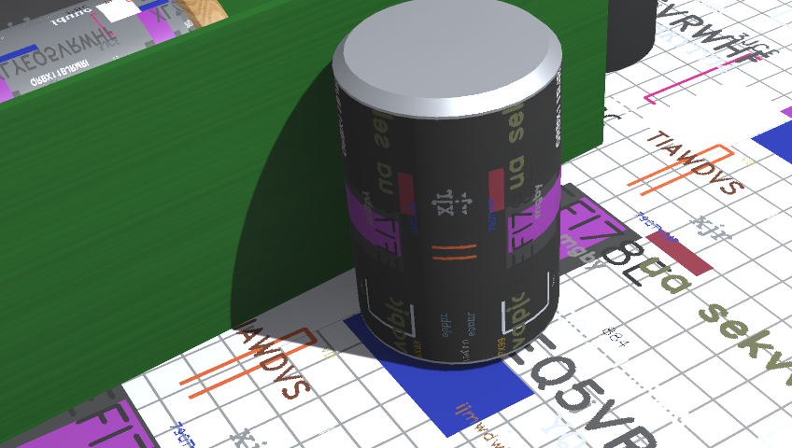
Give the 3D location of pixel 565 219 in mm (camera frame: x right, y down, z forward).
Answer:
(68, -2, 506)

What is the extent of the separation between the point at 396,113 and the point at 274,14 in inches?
2.43

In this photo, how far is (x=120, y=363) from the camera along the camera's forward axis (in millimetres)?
443

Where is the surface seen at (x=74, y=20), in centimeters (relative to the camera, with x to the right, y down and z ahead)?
(-12.5, -7.9, 49.0)

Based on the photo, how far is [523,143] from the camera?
15.39 inches

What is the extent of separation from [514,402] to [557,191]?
0.07m

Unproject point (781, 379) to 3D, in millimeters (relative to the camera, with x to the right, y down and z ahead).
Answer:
(131, 53, 427)

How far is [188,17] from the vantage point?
504mm

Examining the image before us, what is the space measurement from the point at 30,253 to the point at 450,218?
13.4cm

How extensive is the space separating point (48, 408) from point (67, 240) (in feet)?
0.22

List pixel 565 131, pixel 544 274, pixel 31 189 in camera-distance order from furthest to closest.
pixel 565 131 → pixel 544 274 → pixel 31 189

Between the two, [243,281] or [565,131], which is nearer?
[243,281]

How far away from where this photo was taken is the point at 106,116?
15.43 inches

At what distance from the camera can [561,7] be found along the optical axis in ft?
1.61

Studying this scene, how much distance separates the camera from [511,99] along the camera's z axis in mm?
380

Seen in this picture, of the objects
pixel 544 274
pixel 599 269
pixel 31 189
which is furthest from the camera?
pixel 599 269

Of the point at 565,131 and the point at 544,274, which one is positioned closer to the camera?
the point at 544,274

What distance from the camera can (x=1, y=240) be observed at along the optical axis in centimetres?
39.1

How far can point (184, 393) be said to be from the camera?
442mm

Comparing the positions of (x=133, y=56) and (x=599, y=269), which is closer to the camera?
(x=133, y=56)

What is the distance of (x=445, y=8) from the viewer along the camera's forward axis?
42.2 cm

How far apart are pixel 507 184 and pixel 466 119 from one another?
0.03m

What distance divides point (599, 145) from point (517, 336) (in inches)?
5.44
